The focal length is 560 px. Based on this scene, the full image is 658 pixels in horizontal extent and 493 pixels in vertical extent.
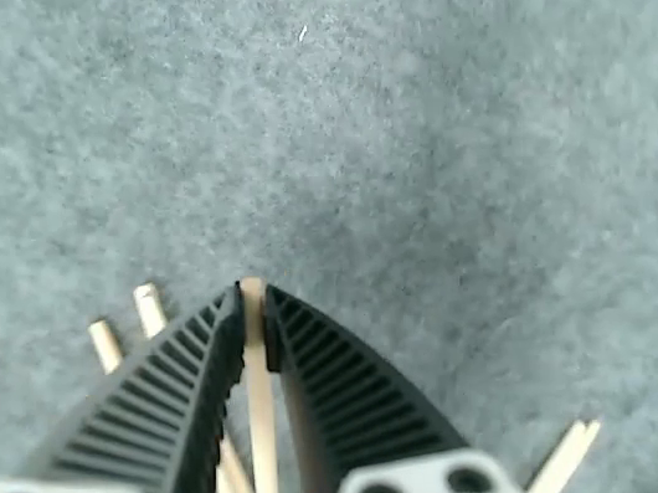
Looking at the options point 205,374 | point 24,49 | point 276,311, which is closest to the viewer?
point 205,374

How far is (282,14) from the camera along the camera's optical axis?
6.87 inches

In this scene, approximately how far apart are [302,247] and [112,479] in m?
0.115

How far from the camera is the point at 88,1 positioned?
160mm

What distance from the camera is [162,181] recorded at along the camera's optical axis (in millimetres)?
171

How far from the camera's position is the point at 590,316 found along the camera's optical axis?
0.217 metres

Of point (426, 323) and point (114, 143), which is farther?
point (426, 323)

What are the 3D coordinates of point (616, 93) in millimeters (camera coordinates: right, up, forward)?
(104, 56, 209)

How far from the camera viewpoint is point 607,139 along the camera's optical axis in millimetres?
210

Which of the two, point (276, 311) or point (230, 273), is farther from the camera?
point (230, 273)

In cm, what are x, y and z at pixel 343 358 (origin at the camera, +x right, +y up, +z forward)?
(0.3, -2.1, 10.5)

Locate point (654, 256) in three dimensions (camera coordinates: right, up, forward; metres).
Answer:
(0.124, -0.004, 0.221)

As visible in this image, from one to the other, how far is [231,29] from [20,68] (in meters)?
0.062

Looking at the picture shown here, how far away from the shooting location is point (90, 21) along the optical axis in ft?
0.528

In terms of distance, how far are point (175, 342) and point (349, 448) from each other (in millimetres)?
40

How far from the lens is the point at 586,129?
207 millimetres

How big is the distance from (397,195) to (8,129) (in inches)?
4.81

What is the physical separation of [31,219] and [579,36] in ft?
0.632

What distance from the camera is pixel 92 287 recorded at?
0.559 feet

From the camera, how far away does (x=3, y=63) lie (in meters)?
0.156

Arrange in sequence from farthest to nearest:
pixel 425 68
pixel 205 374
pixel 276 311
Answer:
pixel 425 68, pixel 276 311, pixel 205 374

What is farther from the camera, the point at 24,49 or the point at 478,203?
the point at 478,203

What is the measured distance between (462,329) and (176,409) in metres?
0.135
